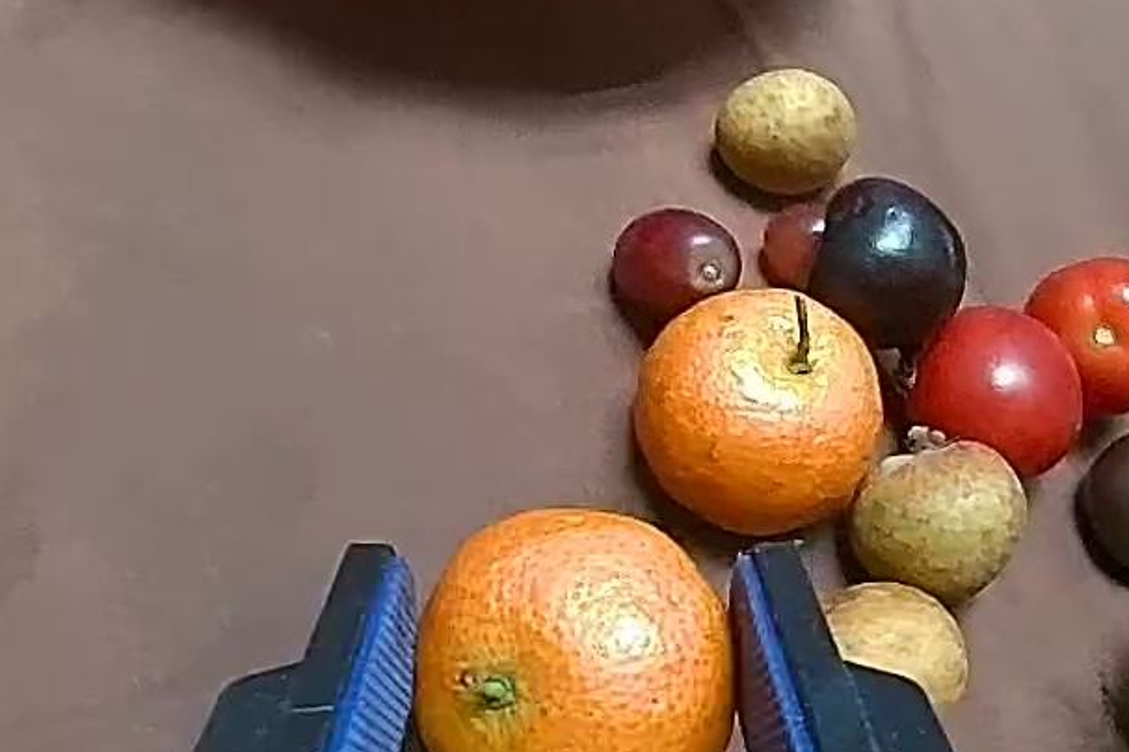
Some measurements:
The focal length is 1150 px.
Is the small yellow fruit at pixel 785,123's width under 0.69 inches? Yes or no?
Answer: No.
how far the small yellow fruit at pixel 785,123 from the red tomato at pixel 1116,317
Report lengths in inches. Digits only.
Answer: 2.9
